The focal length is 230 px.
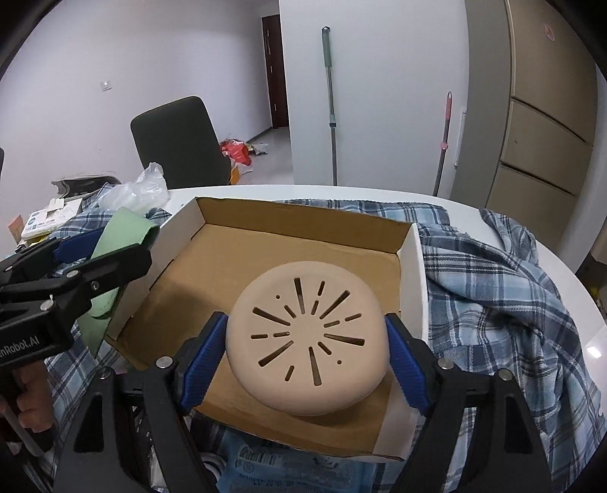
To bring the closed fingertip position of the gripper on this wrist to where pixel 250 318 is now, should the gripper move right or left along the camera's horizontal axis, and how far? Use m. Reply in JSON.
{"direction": "left", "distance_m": 0.026}

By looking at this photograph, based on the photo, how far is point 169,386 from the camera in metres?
0.06

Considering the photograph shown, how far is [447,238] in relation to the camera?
210 mm

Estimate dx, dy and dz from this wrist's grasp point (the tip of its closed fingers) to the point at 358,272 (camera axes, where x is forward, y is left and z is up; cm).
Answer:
(7.5, -4.9, 2.0)

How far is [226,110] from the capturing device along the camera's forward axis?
239.6 centimetres

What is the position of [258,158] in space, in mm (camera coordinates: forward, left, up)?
(2608, 531, 1136)

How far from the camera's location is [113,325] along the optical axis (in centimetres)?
15.2

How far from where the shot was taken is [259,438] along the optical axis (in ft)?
0.36

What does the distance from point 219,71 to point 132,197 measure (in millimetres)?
2790

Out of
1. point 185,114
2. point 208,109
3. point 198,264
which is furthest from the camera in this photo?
point 208,109

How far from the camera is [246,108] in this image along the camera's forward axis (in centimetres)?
280.5

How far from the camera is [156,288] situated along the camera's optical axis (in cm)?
20.2

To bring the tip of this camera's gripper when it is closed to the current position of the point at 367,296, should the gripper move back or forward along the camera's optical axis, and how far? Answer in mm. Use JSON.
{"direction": "back", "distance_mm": 19}

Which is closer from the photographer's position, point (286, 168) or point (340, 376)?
point (340, 376)

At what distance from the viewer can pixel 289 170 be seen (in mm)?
2277

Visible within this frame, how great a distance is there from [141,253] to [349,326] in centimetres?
11.3

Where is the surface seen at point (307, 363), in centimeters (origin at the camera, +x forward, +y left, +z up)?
(9.4, -0.2, -4.8)

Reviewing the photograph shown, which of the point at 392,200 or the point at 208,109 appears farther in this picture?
the point at 208,109

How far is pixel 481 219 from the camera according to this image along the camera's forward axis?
27.4 centimetres

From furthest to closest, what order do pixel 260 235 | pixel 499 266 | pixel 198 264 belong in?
pixel 260 235, pixel 198 264, pixel 499 266

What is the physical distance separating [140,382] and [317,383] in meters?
0.07

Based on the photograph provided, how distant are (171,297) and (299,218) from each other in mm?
147

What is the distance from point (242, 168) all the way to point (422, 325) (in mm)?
2443

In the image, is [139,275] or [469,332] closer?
[139,275]

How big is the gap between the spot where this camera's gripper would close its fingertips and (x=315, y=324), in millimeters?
24

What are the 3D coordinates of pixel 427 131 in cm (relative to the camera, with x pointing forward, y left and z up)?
(95.6, -64.6, 62.6)

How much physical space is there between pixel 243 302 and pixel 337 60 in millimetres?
1235
